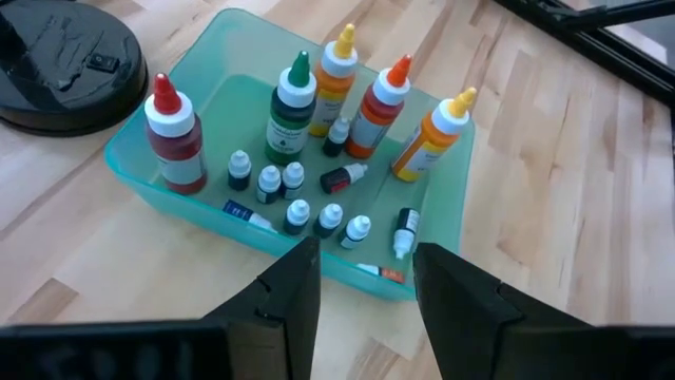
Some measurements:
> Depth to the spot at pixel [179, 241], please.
Around 26.9 cm.
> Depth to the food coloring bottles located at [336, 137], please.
Around 31.6 cm.
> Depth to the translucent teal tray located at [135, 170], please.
Around 24.3 cm.
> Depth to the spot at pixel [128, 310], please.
Around 24.0 cm.
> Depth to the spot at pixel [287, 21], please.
Around 40.8 cm.
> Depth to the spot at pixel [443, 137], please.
Around 28.5 cm.
